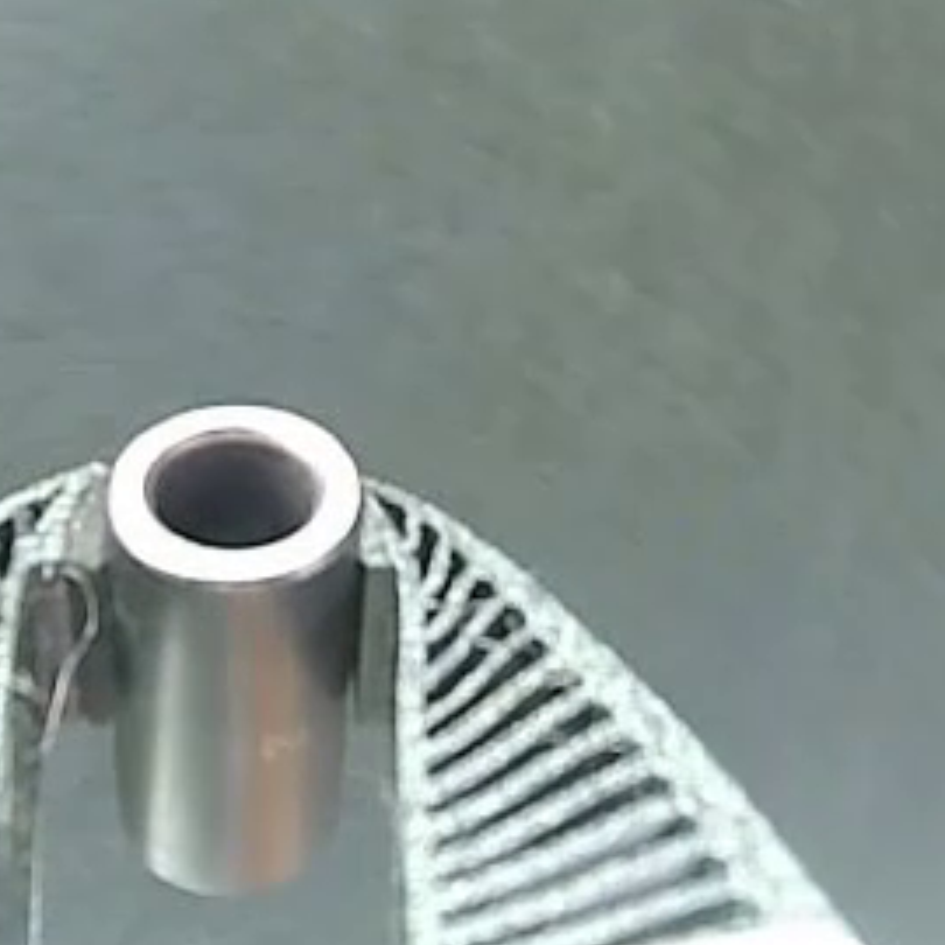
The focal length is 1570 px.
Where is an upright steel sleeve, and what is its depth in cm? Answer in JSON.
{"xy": [232, 649], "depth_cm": 12.1}
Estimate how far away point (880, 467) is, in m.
0.311
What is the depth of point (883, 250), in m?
0.335
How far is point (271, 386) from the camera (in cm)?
28.2
